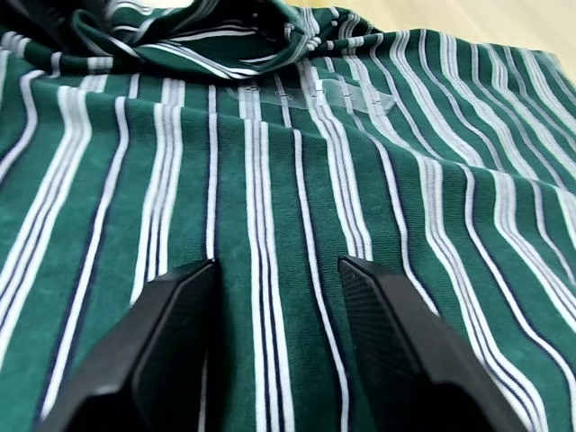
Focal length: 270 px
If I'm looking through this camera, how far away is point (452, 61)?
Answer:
Around 203 millimetres.
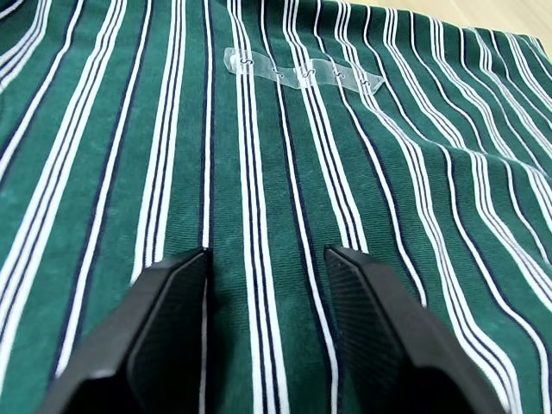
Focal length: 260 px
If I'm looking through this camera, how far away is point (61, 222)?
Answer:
Around 92 millimetres.
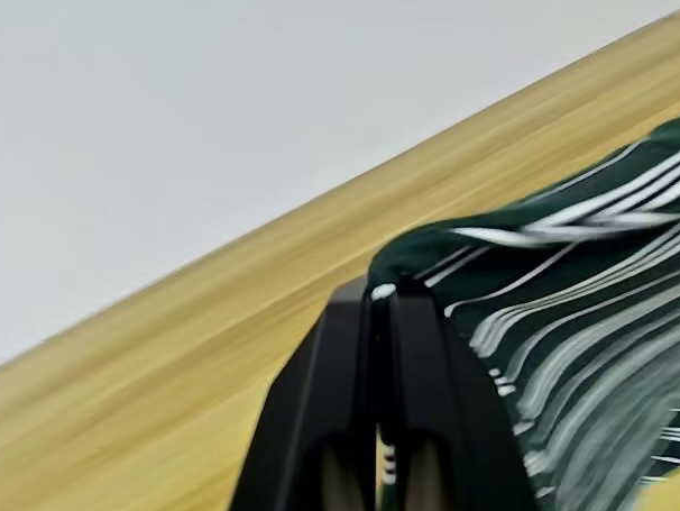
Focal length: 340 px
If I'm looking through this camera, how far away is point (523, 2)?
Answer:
Around 582 millimetres.
